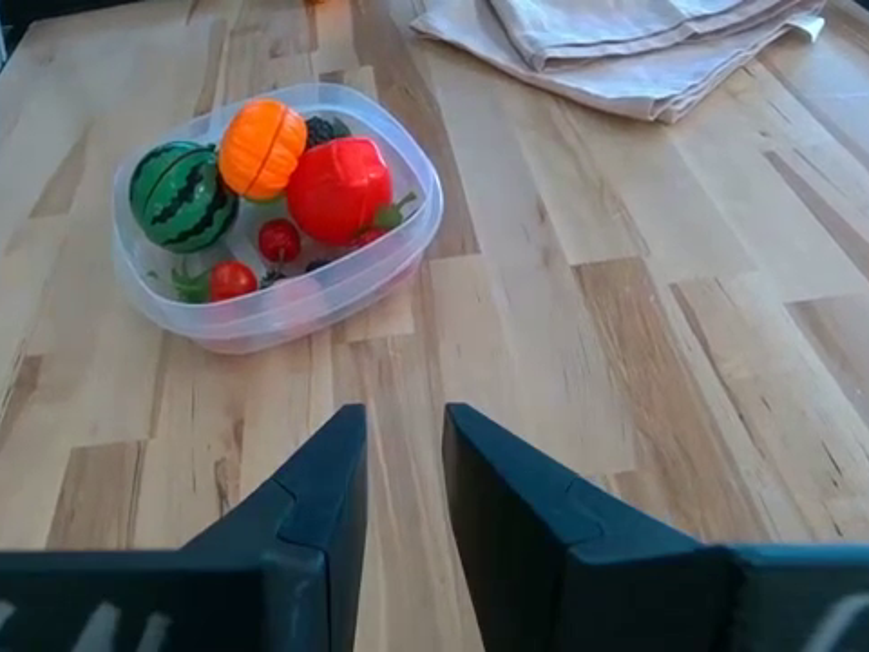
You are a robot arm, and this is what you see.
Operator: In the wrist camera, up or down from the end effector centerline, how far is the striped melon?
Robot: 1 centimeter up.
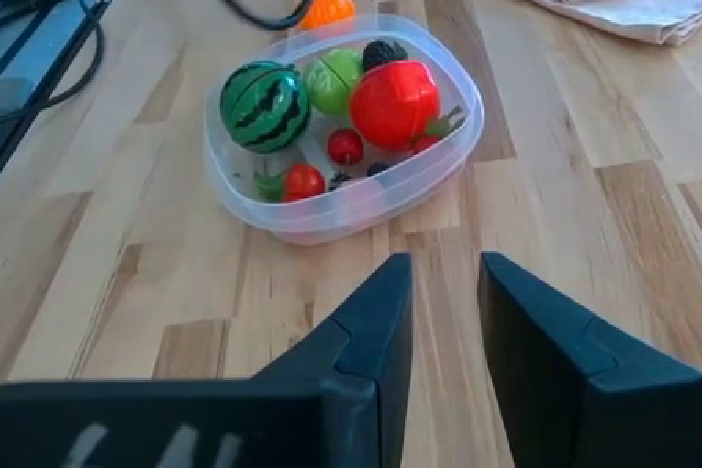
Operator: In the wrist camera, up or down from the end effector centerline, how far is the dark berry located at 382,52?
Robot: 2 centimeters up.
